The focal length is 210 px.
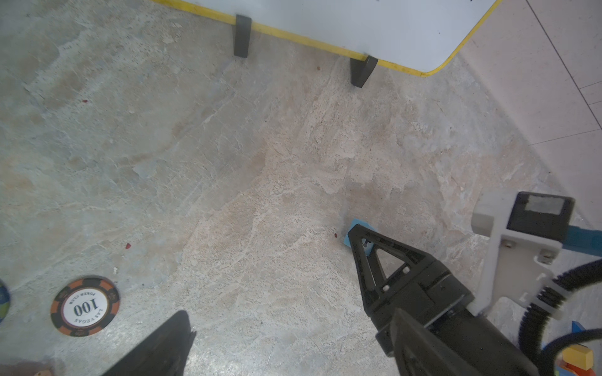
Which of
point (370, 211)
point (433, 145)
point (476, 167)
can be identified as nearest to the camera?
point (370, 211)

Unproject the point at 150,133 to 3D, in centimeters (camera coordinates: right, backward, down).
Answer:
(-11.8, -17.5, -5.0)

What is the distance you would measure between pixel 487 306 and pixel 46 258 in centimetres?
30.6

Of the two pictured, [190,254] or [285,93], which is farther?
[285,93]

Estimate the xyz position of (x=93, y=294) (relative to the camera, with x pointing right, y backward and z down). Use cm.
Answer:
(-15.0, -15.8, 6.8)

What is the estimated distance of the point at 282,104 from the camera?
219mm

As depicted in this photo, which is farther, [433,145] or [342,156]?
[433,145]

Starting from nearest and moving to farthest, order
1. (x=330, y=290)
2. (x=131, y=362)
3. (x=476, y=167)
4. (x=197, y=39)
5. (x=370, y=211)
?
(x=131, y=362)
(x=197, y=39)
(x=330, y=290)
(x=370, y=211)
(x=476, y=167)

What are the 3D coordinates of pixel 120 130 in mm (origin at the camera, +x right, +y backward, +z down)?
(-138, -168, -50)

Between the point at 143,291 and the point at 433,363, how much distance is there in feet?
0.648

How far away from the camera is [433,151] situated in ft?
0.969

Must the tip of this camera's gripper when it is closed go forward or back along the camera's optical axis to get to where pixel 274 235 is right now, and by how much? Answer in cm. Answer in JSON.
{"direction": "forward", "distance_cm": 11.6}

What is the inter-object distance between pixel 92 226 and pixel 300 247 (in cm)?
17.4

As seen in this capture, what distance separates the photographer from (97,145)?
0.534 feet

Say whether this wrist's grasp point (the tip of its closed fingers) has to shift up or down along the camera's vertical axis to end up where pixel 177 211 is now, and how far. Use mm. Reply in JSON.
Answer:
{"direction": "up", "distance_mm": 39}

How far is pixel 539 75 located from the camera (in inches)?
12.92

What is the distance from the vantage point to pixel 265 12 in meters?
0.184

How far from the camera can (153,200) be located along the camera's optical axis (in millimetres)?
175

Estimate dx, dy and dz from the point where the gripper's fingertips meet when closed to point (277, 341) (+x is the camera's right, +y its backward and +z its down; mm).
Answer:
(-14, -115, 84)

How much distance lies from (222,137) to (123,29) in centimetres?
10.7

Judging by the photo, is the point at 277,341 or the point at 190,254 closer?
the point at 190,254

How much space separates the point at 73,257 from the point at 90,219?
2.8 cm

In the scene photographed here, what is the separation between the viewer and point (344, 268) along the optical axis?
23.9 centimetres

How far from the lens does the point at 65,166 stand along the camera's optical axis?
0.156m

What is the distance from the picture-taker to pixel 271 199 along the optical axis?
0.212 metres

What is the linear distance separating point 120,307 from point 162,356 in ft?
0.430

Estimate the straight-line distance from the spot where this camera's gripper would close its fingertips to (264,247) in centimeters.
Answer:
11.6
